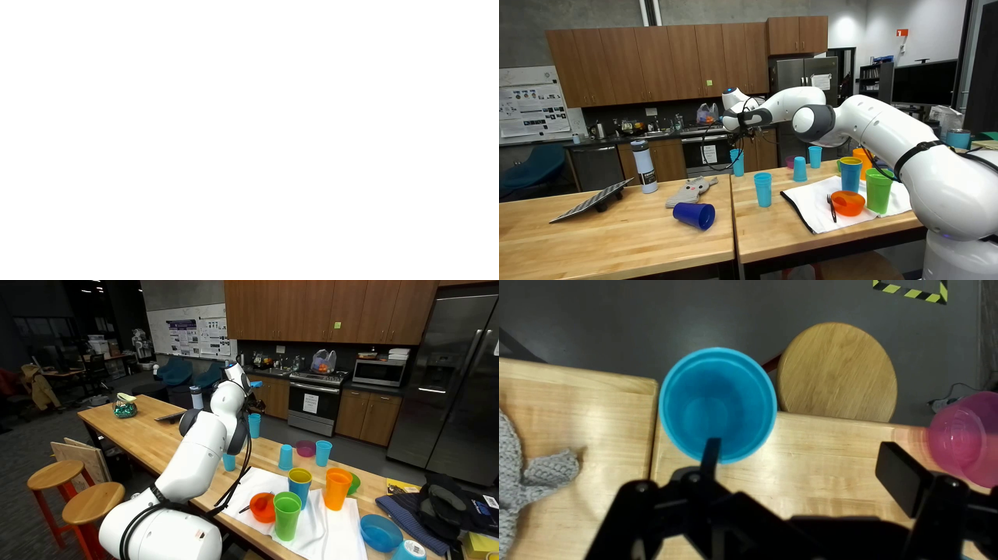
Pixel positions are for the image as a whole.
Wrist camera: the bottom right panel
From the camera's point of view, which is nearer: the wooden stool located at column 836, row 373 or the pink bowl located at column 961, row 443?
pink bowl
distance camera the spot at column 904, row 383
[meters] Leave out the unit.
1.60
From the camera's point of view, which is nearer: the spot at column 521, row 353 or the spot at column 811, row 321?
spot at column 521, row 353
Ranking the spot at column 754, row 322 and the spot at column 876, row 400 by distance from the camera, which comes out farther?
spot at column 754, row 322
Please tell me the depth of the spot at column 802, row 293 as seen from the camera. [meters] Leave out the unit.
1.51
